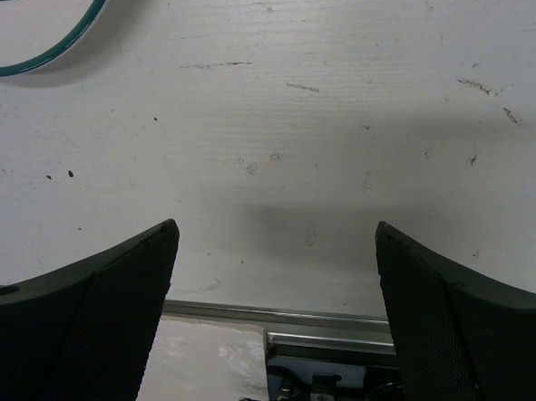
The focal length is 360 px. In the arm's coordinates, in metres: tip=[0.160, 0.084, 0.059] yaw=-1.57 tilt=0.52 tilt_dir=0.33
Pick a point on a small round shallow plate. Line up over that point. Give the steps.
Small round shallow plate: at (51, 4)
Where the gripper would land: (296, 183)
Offset right in the image ≈ -0.116 m
Offset up in the image ≈ 0.088 m
Image right, in the arm's axes = (cos(yaw), sin(yaw)) = (cos(-1.57), sin(-1.57)) = (0.001, -1.000)
Image up, in the arm's axes = (-sin(yaw), cos(yaw)) = (1.000, 0.001)
Move = offset right × image right + offset up × image up = -0.116 × (0.001, -1.000) + 0.088 × (1.000, 0.001) = (0.088, 0.116) m
New position = tip + move = (0.160, 0.084) + (0.088, 0.116) = (0.248, 0.200) m
Length of the move = √(0.088² + 0.116²) = 0.146 m
Lined up to begin with (within 0.02 m)? 0.146 ≥ 0.02, so no
